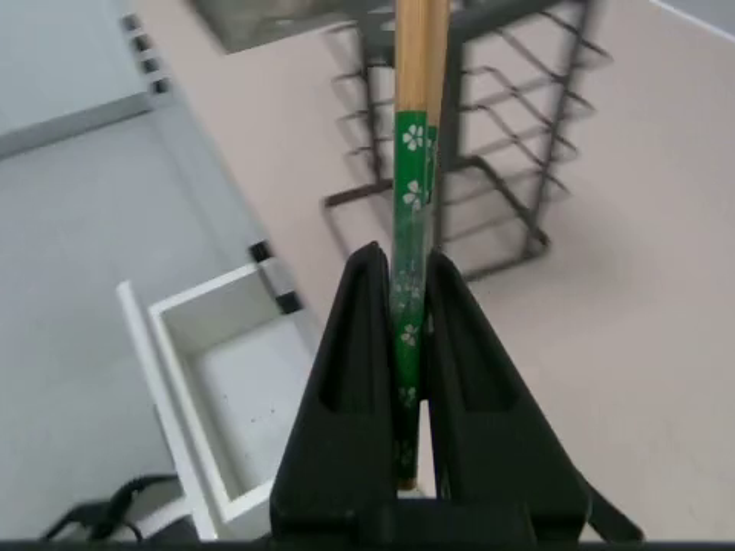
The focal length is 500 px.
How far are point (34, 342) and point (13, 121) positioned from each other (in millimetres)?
781

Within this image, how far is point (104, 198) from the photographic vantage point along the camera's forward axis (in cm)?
151.7

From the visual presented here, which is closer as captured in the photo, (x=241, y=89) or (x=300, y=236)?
(x=300, y=236)

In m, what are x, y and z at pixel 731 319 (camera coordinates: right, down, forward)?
(0.265, 0.032, 0.362)

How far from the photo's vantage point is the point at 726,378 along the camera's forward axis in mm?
334

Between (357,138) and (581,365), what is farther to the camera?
(357,138)

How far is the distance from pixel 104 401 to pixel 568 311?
1.123 meters

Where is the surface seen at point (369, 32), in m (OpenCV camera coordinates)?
(0.001, -0.113, 0.232)

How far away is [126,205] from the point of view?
148.8 cm

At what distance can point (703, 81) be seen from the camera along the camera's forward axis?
20.86 inches

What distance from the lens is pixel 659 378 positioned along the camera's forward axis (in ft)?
1.097

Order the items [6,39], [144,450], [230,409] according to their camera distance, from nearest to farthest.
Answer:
[230,409] → [144,450] → [6,39]

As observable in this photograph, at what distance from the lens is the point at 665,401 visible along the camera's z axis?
0.325 metres

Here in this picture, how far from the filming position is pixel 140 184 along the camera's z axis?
1533 millimetres

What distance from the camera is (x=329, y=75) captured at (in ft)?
1.828

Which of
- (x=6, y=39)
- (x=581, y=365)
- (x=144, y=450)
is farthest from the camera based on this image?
(x=6, y=39)

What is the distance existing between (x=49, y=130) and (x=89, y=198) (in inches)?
13.27

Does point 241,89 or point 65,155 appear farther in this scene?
point 65,155

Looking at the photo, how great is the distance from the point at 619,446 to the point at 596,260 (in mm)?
148

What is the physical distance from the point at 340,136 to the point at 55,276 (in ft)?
3.997

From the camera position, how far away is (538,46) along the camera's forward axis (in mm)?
586

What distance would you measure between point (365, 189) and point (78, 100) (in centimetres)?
158.2

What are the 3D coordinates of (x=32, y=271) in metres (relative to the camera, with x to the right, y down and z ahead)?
(-0.939, -0.011, 1.386)
